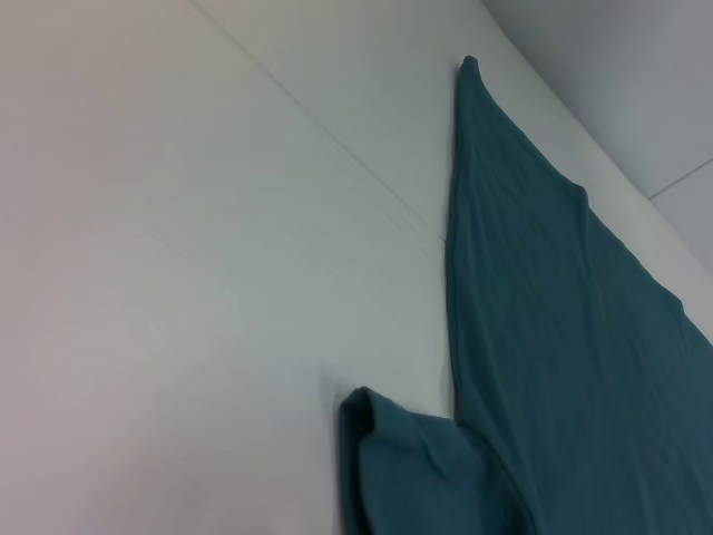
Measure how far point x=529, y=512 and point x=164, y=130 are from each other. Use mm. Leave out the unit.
214

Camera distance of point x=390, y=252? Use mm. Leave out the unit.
344

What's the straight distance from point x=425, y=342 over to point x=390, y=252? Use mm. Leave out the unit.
51

